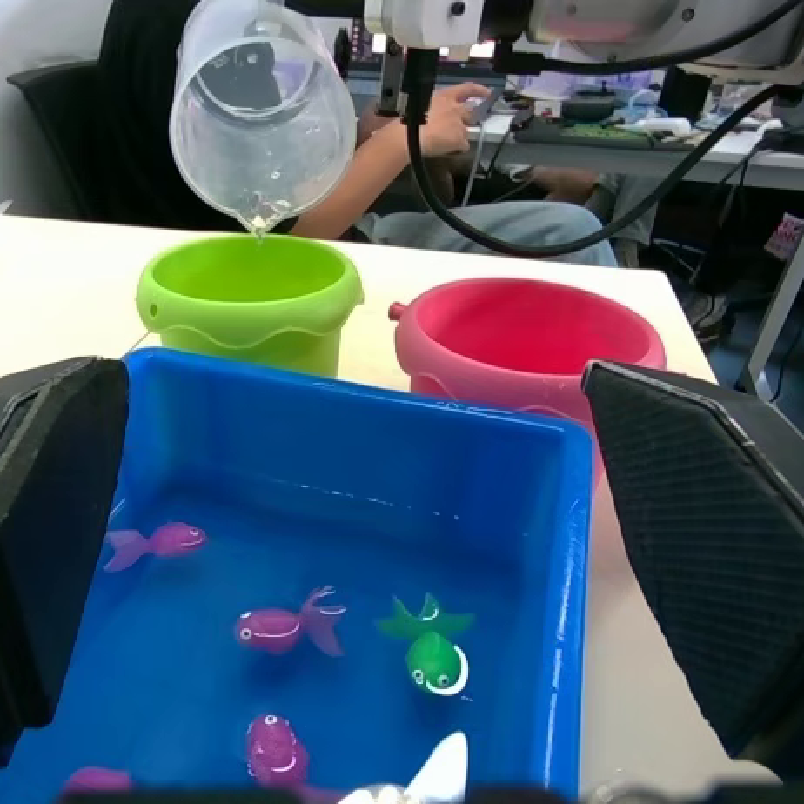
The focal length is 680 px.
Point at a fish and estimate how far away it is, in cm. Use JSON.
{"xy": [272, 630], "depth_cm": 24.1}
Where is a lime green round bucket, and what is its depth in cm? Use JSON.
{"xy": [282, 321], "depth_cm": 31.3}
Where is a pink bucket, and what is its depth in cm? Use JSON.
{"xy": [512, 343], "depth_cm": 35.1}
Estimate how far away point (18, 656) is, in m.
0.064
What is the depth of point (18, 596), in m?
0.061
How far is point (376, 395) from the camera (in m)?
0.268
